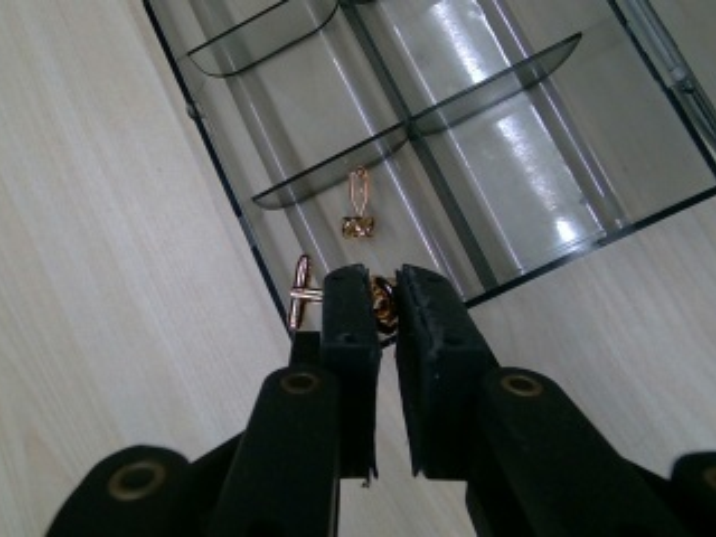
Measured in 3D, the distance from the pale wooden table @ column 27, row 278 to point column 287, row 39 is 15 centimeters.
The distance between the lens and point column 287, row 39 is 19 centimeters.
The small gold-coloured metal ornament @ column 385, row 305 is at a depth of 10 centimeters.
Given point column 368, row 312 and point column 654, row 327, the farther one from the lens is point column 654, row 327.
